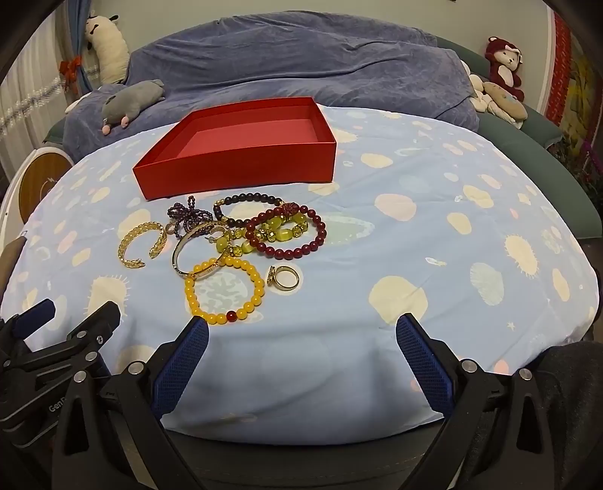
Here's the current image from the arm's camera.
Tell me the distance from the viewpoint to the blue-grey blanket at pixel <302, 64>. Round it. Use a full sentence. -> The depth at the blue-grey blanket at pixel <302, 64> is 38 inches.
Is the purple bead bow at pixel <187, 216> nearer the camera than the grey plush toy at pixel <131, 100> is? (Y/N) -> Y.
Checking: how far is the light blue patterned cloth at pixel <434, 234> from my camera right now? Round it. Use a full sentence. -> From the lens, the light blue patterned cloth at pixel <434, 234> is about 8 inches away.
Estimate how far from the lens the empty red box at pixel <241, 166> is. Round it. Use a full sentence. -> The camera is separated from the empty red box at pixel <241, 166> by 9 inches.
Given the surface at <157, 299> and the surface at <406, 121>, return the one farther from the camera. Use a full sentence. -> From the camera's viewpoint, the farther of the surface at <157, 299> and the surface at <406, 121> is the surface at <406, 121>.
When you look at this picture and think about how far things are from the camera, which would you say is nearer, the surface at <253, 440> or the surface at <256, 169>? Use a full sentence. -> Of the surface at <253, 440> and the surface at <256, 169>, the lower depth value goes to the surface at <253, 440>.
Which is the more distant of the surface at <349, 282> and the surface at <151, 212>? Use a full sentence. -> As for the surface at <349, 282> and the surface at <151, 212>, the farther away is the surface at <151, 212>.
How far is it from the surface at <406, 121> over to the grey plush toy at pixel <131, 100>? Round it. Use a full sentence. -> A straight line from the surface at <406, 121> to the grey plush toy at pixel <131, 100> would be 48 inches long.
